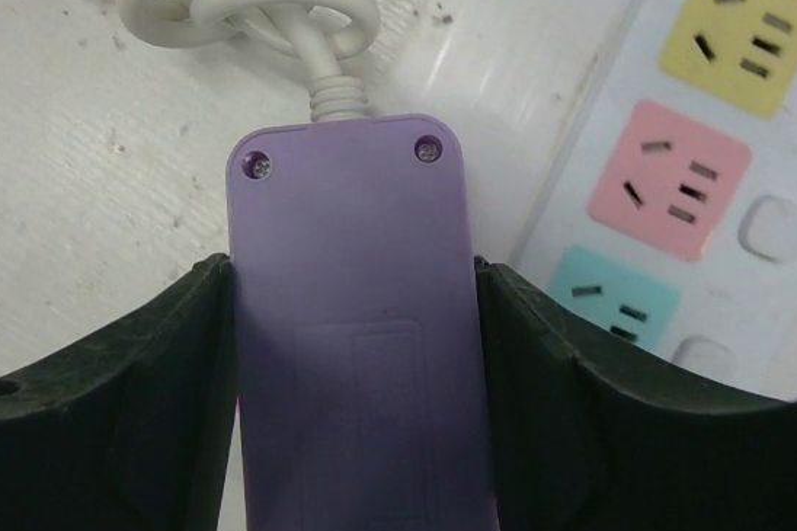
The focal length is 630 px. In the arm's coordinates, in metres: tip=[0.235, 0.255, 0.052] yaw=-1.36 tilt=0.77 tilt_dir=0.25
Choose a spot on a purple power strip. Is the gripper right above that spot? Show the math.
Purple power strip: at (348, 236)
Going straight down, the gripper lands at: (357, 268)
Offset right in the image: about -0.001 m
Offset up in the image: about 0.010 m
Image right, in the arm's axes = (cos(yaw), sin(yaw)) = (cos(-1.36), sin(-1.36)) = (0.209, -0.978)
Image up, in the arm's axes = (-sin(yaw), cos(yaw)) = (0.978, 0.209)
Move = offset right * image right + offset up * image up = -0.001 * (0.209, -0.978) + 0.010 * (0.978, 0.209) = (0.010, 0.003) m
Target = tip + move = (0.235, 0.255) + (0.010, 0.003) = (0.245, 0.258) m
Distance to move = sqrt(0.010^2 + 0.003^2) = 0.010 m
Lined up (within 0.02 m)? 0.010 < 0.02, so yes
